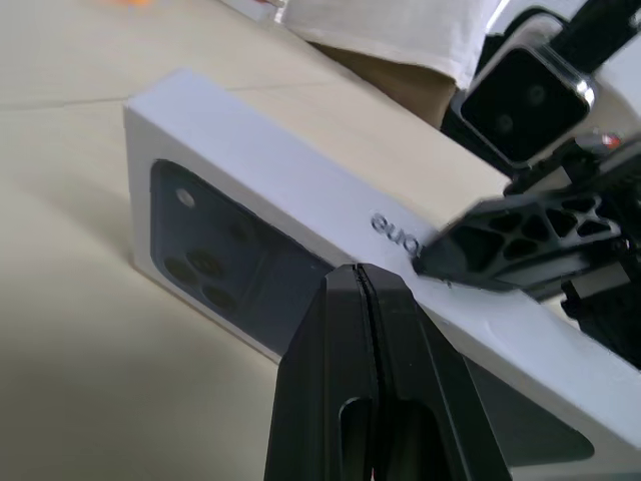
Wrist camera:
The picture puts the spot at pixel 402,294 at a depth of 7.6 cm.
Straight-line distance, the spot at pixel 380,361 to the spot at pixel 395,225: 6.3 cm.
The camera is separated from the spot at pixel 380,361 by 6.2 cm.
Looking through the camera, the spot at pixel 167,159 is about 11.4 cm away.
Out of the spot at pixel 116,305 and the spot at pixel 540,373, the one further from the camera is the spot at pixel 116,305.
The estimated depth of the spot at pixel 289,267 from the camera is 11.8 cm.
